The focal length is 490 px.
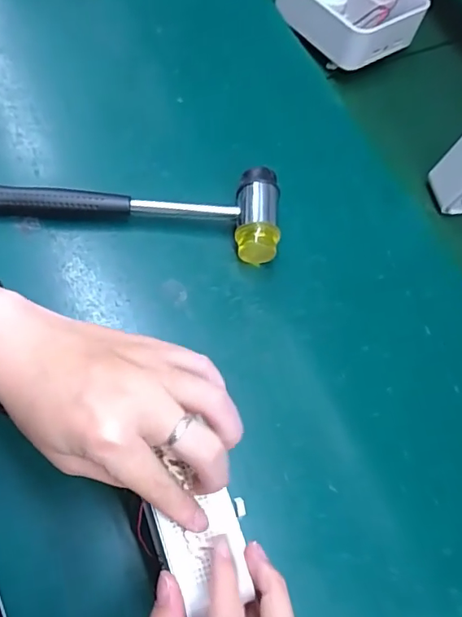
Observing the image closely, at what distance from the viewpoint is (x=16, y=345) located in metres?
0.229

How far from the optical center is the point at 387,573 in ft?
1.162

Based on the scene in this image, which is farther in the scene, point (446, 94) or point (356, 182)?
point (446, 94)

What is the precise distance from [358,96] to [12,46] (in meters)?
0.356

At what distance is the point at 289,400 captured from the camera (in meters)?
0.390

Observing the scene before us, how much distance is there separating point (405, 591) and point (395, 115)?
17.69 inches

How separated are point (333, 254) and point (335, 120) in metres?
0.165

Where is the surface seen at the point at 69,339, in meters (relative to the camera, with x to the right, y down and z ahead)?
(-0.082, 0.016, 0.235)

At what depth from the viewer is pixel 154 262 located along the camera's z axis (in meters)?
0.415

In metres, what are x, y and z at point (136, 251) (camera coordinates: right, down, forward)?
(-0.084, -0.046, 0.417)

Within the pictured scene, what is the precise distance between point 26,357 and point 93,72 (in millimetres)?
372

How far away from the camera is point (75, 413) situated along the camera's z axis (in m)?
0.209

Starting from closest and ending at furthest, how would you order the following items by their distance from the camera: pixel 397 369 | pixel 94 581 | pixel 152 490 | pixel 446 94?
pixel 152 490 → pixel 94 581 → pixel 397 369 → pixel 446 94

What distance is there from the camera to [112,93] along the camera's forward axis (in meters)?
0.487

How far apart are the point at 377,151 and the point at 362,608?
0.414 m

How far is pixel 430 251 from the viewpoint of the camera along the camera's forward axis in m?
0.482

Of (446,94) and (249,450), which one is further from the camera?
(446,94)

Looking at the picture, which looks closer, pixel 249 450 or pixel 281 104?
pixel 249 450

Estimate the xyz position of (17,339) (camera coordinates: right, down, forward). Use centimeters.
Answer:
(-10.8, 1.6, 23.1)

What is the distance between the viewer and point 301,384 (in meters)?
0.397

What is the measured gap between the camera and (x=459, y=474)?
39.2 centimetres

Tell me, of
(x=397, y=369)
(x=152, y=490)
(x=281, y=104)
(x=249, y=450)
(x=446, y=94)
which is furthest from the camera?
(x=446, y=94)

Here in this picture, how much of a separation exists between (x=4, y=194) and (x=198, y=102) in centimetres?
20.7
